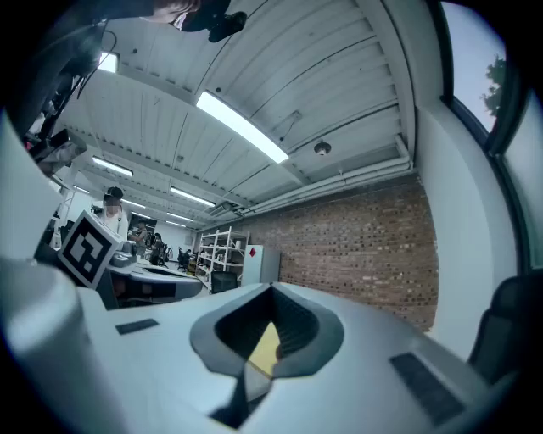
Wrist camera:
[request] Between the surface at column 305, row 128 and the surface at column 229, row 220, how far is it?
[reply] 12.7 ft
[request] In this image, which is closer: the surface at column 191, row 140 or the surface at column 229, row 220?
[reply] The surface at column 191, row 140
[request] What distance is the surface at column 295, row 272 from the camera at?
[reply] 7.2 ft
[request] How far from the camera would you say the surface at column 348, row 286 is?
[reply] 5.1 ft
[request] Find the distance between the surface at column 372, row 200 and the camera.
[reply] 5.3 ft
